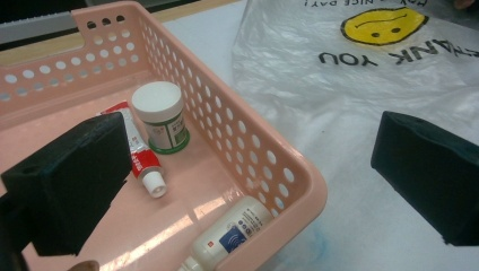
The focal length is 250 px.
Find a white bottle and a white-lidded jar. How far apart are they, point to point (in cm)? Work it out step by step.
White bottle: at (249, 216), depth ≈ 15.9 cm
White-lidded jar: at (157, 101), depth ≈ 19.7 cm
Gap across the image ≈ 10.8 cm
Depth gap = 19.7 - 15.9 = 3.8 cm
Total distance = sqrt(gap across the image^2 + depth gap^2) = sqrt(10.8^2 + 3.8^2) = 11.4 cm
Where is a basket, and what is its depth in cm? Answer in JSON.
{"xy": [238, 160], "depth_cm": 18.8}
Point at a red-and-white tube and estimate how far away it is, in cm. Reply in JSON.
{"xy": [147, 169], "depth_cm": 19.5}
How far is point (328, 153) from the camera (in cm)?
23.4
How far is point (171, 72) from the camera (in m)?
0.246
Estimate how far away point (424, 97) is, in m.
0.286
